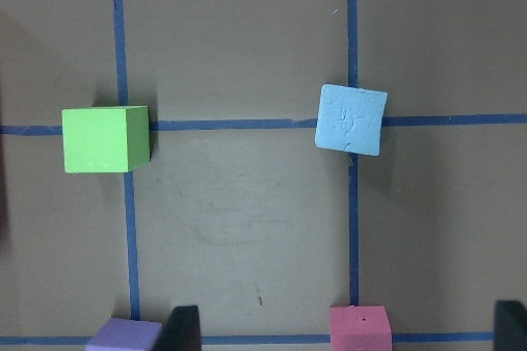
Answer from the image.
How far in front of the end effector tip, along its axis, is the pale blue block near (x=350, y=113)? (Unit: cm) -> The pale blue block near (x=350, y=113): 29 cm.
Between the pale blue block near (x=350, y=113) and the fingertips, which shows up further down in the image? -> The fingertips are further down in the image.
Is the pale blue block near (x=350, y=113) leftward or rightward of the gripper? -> Easy: right.
